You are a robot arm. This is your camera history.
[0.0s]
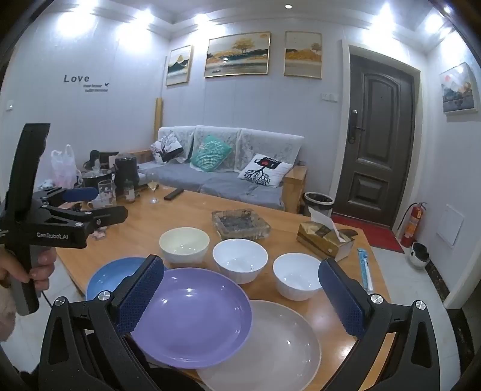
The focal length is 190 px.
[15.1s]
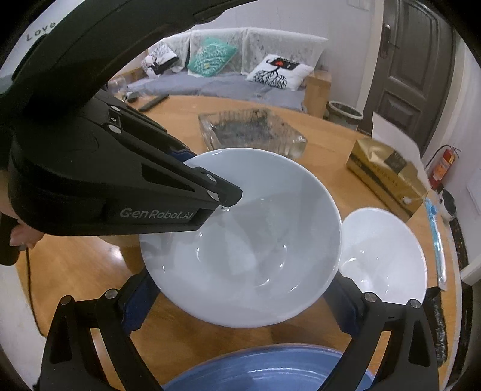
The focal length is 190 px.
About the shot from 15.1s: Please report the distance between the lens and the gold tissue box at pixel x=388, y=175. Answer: 219 mm
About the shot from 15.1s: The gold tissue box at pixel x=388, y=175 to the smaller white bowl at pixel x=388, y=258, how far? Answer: 144 mm
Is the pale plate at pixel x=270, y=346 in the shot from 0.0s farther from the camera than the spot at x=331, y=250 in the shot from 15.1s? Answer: yes
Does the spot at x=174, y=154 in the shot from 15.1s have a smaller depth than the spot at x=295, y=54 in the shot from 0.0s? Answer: yes
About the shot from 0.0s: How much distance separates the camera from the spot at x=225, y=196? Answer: 1323 mm
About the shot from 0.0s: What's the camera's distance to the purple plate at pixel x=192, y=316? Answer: 269 mm
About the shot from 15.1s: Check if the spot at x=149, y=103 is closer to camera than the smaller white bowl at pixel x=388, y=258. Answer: no
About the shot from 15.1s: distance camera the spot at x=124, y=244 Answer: 186 mm
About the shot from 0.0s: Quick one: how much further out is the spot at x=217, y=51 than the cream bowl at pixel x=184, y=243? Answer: 1211 mm
